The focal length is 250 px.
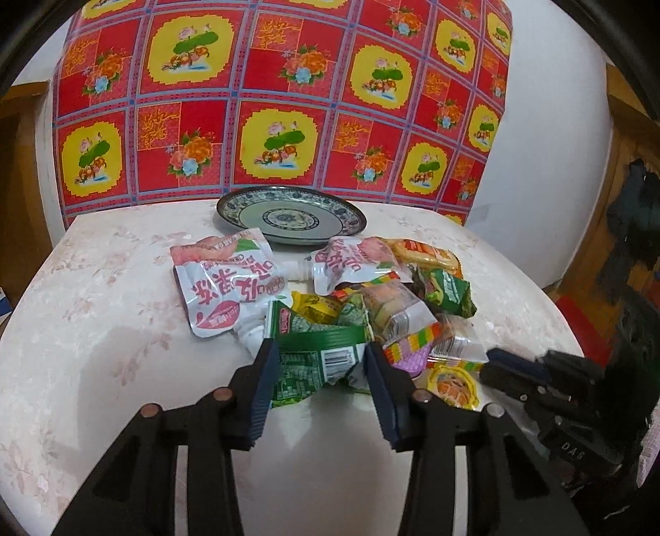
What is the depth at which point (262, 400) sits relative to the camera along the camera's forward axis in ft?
0.273

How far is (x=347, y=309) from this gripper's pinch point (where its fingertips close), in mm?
26

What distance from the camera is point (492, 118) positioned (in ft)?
1.293

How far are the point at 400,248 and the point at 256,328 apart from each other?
171 millimetres

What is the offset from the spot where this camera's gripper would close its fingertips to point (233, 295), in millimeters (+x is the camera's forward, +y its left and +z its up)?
(15, 51, 26)

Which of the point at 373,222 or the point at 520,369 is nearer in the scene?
the point at 520,369

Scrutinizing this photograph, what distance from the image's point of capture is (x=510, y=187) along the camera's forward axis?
22.39 inches

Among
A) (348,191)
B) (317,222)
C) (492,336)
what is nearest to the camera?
(492,336)

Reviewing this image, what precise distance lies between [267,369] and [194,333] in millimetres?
66

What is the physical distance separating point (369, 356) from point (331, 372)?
2.0 centimetres

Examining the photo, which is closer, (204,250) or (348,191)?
(204,250)

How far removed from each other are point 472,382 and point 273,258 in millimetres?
150

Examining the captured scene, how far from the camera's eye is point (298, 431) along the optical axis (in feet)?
0.355

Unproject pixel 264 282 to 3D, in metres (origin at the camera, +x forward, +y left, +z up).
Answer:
(0.152, 0.034, -0.001)

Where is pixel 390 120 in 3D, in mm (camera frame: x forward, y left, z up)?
(357, -121, 273)

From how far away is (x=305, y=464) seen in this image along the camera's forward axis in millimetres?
94

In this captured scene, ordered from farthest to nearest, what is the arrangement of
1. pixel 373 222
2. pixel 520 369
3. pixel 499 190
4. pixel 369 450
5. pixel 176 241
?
pixel 499 190
pixel 373 222
pixel 176 241
pixel 520 369
pixel 369 450

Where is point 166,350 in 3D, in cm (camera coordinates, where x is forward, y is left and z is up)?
(12.8, 9.1, -4.2)

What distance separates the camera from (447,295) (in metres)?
0.170

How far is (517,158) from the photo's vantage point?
504mm

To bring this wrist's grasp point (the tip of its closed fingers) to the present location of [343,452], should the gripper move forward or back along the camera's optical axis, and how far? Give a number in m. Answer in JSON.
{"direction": "back", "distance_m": 0.029}

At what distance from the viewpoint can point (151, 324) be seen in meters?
0.139

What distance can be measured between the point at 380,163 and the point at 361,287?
13.41 inches

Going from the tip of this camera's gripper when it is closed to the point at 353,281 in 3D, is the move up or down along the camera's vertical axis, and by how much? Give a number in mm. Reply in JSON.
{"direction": "up", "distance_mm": 34}

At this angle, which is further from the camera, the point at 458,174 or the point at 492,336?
the point at 458,174

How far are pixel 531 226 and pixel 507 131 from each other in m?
0.555

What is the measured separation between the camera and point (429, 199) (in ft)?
1.637
